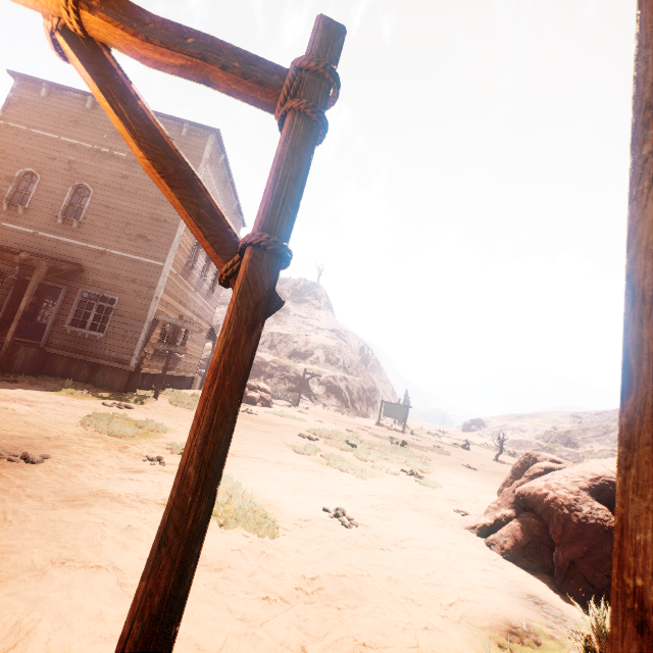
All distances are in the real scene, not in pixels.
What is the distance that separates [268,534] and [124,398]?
8526 millimetres

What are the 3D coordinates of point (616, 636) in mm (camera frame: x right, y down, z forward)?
(544, 580, 612)

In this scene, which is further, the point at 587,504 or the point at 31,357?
the point at 31,357

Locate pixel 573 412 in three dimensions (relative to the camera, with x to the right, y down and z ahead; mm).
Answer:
(39572, 13789, 52219)

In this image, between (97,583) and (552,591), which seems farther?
(552,591)

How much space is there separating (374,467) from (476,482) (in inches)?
173

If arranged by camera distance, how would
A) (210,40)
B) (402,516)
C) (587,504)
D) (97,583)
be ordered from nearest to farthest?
1. (210,40)
2. (97,583)
3. (587,504)
4. (402,516)

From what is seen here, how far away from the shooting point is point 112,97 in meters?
1.32

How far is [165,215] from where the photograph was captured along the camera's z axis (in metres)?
12.9

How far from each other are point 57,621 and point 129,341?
11.4m

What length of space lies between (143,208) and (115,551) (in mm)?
13105

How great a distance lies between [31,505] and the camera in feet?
10.9

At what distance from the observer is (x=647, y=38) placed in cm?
88

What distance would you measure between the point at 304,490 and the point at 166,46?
6172mm

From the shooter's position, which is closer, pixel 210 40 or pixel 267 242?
pixel 267 242

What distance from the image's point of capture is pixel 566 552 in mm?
4309

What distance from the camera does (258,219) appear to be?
128 centimetres

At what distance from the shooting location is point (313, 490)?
607 centimetres

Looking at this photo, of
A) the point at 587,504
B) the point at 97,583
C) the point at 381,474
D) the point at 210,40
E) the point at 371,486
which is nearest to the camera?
the point at 210,40

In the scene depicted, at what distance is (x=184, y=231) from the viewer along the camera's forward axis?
43.2 feet

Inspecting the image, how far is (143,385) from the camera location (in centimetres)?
1317

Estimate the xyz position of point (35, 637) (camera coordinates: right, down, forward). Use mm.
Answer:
(-1712, 1826, 1919)

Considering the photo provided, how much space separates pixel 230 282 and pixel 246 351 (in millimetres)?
365
